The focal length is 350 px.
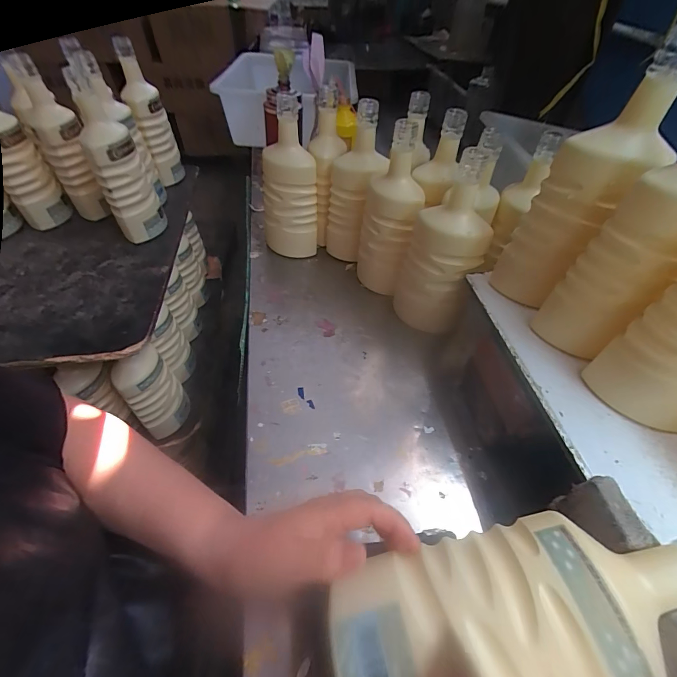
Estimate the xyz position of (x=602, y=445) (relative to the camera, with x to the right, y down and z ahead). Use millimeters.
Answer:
(230, 93, 307)

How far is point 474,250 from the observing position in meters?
0.453

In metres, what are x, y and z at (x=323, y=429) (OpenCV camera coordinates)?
(-0.019, 0.112, 0.433)

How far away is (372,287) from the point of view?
0.623 meters

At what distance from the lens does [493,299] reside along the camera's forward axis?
443 millimetres

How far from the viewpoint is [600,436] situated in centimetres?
31.3

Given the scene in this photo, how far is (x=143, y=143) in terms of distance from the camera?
2.050 feet

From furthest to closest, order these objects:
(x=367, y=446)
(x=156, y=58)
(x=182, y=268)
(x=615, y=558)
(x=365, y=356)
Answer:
(x=156, y=58) > (x=182, y=268) > (x=365, y=356) > (x=367, y=446) > (x=615, y=558)

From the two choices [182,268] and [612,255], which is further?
[182,268]

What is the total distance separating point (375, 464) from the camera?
1.346ft

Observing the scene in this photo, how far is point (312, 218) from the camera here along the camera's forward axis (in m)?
0.604

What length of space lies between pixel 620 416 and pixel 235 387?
0.878 m

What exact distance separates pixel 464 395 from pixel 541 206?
247mm

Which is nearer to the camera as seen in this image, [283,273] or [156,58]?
[283,273]

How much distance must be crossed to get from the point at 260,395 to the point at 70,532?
244 millimetres

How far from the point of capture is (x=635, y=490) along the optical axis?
282 mm

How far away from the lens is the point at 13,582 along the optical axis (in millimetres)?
183

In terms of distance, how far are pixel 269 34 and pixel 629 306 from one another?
1.331 meters

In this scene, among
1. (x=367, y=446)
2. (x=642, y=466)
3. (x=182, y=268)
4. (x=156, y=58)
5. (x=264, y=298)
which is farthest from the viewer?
(x=156, y=58)

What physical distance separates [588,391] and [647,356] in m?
0.065

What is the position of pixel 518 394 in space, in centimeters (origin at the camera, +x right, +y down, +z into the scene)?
(18.7, 5.9, 36.8)

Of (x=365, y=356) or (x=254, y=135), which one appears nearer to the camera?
(x=365, y=356)

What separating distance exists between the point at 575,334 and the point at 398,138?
0.324 meters
